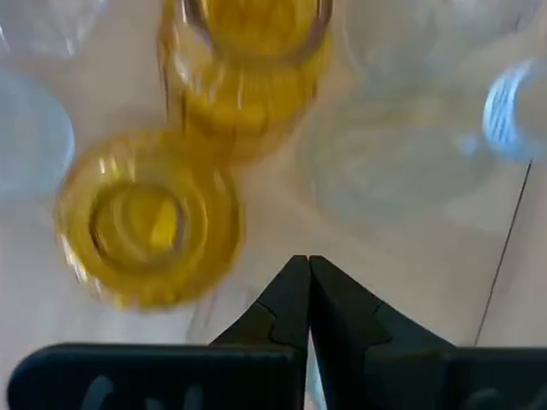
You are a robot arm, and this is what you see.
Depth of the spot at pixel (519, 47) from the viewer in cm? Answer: 22.7
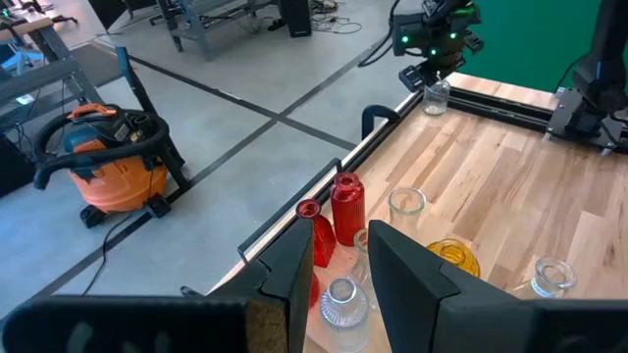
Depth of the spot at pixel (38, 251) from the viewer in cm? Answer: 178.5
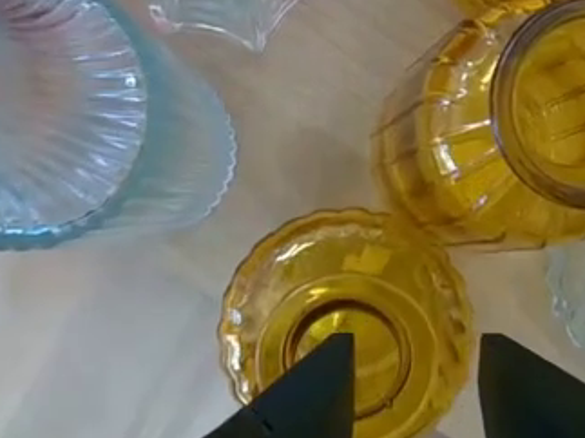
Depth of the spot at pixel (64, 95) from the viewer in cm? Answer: 11.1
